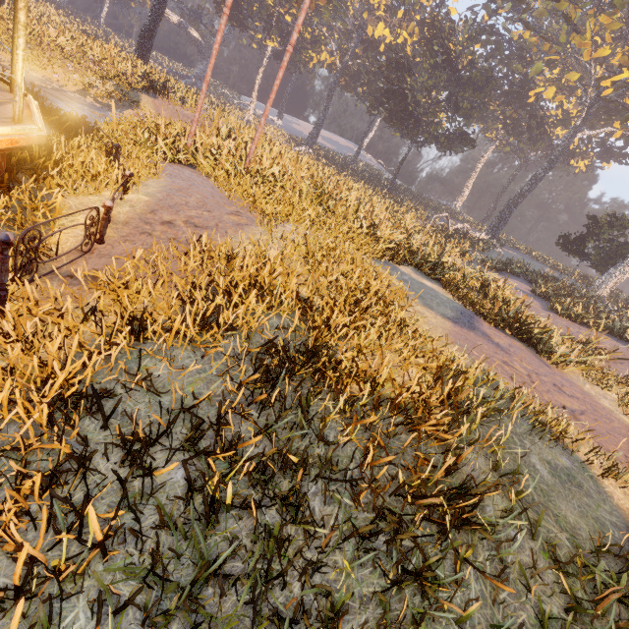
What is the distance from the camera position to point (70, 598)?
1.95 meters

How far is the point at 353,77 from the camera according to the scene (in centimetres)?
4644

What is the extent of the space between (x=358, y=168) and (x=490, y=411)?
53.3 meters

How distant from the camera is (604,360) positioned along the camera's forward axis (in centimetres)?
1174

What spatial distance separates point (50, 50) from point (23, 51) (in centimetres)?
1965

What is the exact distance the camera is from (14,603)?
174cm

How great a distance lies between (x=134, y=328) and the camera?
386cm

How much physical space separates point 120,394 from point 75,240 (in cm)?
346

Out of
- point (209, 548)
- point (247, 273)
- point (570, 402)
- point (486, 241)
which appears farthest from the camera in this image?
point (486, 241)

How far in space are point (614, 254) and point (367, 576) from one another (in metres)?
33.0

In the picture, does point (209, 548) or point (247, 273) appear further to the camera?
point (247, 273)

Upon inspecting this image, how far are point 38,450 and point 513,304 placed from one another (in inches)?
442

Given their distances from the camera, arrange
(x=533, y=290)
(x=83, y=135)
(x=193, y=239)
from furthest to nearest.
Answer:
(x=533, y=290), (x=83, y=135), (x=193, y=239)

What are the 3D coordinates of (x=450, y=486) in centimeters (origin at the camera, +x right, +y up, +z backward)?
(137, -173, -317)

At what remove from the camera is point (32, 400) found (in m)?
2.82

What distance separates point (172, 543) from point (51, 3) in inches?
3104

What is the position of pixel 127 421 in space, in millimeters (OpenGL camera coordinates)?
(-1773, -1010, -2979)

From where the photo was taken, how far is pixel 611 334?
51.1ft

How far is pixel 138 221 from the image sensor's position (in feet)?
19.6

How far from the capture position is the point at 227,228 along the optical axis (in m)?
6.94

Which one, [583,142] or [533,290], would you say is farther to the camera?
[583,142]

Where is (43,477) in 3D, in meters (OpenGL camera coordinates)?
(-2.05, -1.23, -2.38)

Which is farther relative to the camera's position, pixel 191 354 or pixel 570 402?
pixel 570 402
